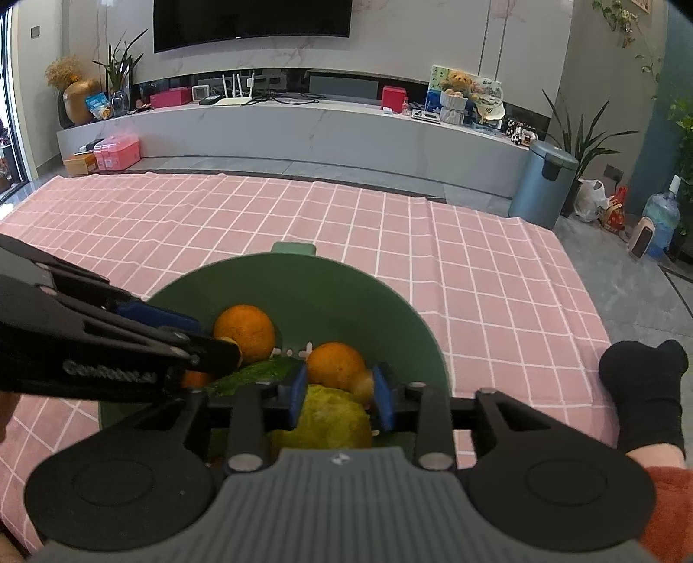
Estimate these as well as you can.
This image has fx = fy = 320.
- Camera-wise, the spot at pixel <147, 91> or the spot at pixel <440, 49>, which is closer?
[a] the spot at pixel <440, 49> [b] the spot at pixel <147, 91>
- [a] the spot at pixel <440, 49>
- How far is the spot at pixel <426, 130> from where the picture was taken?
[a] 0.85 meters [b] 1.41 meters [c] 0.51 meters
- [b] 1.41 meters
- What distance is the spot at pixel <444, 55> from the camera at?
[a] 0.87 meters [b] 1.33 meters
- [b] 1.33 meters
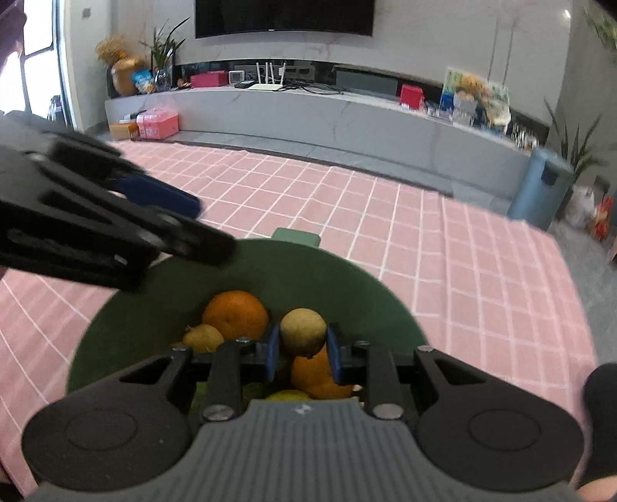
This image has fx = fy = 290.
- Camera-wise, the spot at pixel <98, 376> or the spot at pixel <321, 63>, which is closer?
[a] the spot at pixel <321, 63> [b] the spot at pixel <98, 376>
- [b] the spot at pixel <98, 376>
- How far is the spot at pixel <178, 146> from where the picture was taken?
[a] 0.32 meters [b] 0.11 meters [c] 0.19 meters [d] 0.53 meters
- [d] 0.53 meters
- What distance is the spot at pixel <524, 116> from the camera at?
[a] 0.73 meters [b] 1.20 meters
- [b] 1.20 meters
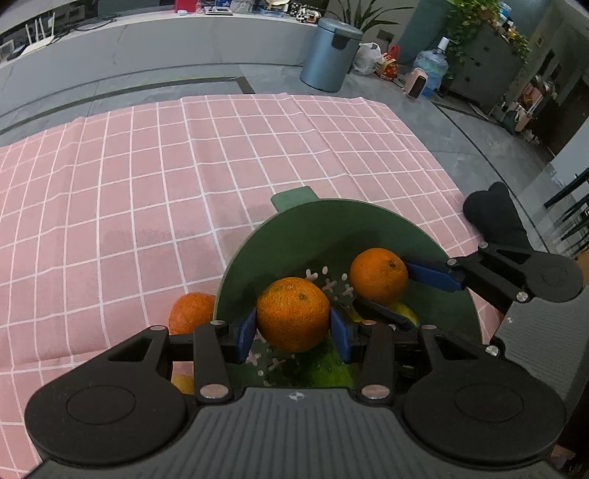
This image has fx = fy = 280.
- Camera-wise, the spot at pixel <433, 54> or the spot at pixel <307, 235>, which is closer?
[a] the spot at pixel <307, 235> [b] the spot at pixel <433, 54>
- [a] the spot at pixel <307, 235>
- How far is the spot at pixel <110, 147> from where the picture was taken?
[a] 0.27 meters [b] 0.79 meters [c] 0.46 meters
- [a] 0.27 meters
- What distance is the spot at pixel <235, 168> from the camera at?
[a] 0.09 meters [b] 0.30 meters [c] 0.16 meters
- [b] 0.30 meters
